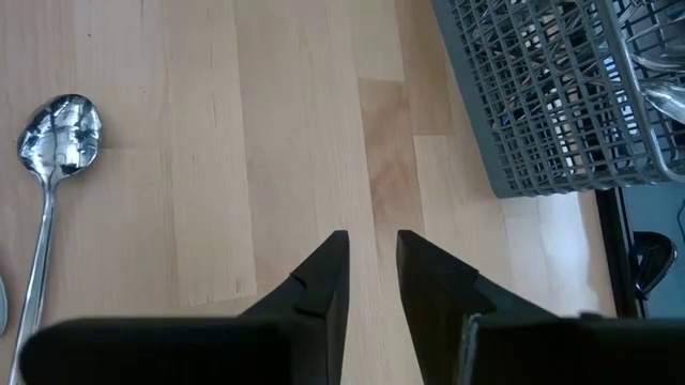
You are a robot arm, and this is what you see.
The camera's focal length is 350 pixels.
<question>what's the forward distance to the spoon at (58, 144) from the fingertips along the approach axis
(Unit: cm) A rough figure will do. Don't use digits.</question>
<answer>Nine centimetres</answer>
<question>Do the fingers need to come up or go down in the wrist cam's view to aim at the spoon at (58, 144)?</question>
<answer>Up</answer>
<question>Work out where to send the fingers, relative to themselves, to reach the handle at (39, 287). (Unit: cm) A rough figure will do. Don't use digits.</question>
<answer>Seventeen centimetres left; five centimetres down; six centimetres forward</answer>
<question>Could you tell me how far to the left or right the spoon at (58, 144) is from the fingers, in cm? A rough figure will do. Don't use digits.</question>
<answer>Seventeen centimetres left</answer>
